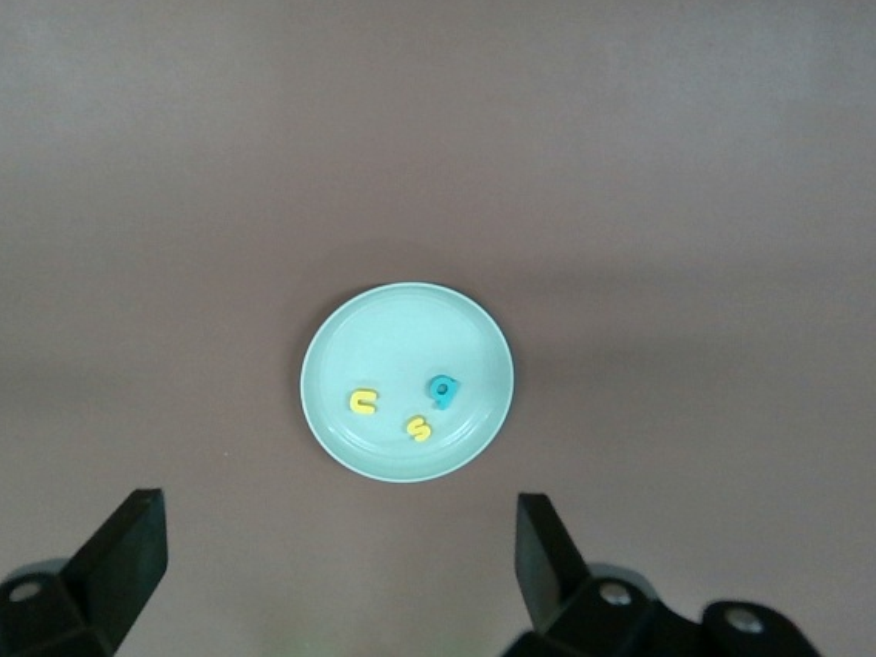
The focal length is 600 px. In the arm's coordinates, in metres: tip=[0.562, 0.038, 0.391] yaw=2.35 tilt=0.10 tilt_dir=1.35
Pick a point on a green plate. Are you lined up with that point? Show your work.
Green plate: pixel (398, 341)
Where the gripper would land: (346, 268)
Gap right in the image ≈ 0.047 m
Gap up in the image ≈ -0.070 m
Image right, in the arm's axes = (cos(yaw), sin(yaw)) = (cos(2.35), sin(2.35)) = (-0.703, 0.711)
Image up, in the arm's axes = (-sin(yaw), cos(yaw)) = (-0.711, -0.703)
Move = gap right · image right + gap up · image up = 0.047 · (-0.703, 0.711) + (-0.070) · (-0.711, -0.703) = (0.017, 0.083) m
Target = tip + move = (0.562, 0.038) + (0.017, 0.083) = (0.579, 0.121) m
Length of the move = √(0.017² + 0.083²) = 0.085 m
Lined up (within 0.02 m)? 0.085 ≥ 0.02, so no
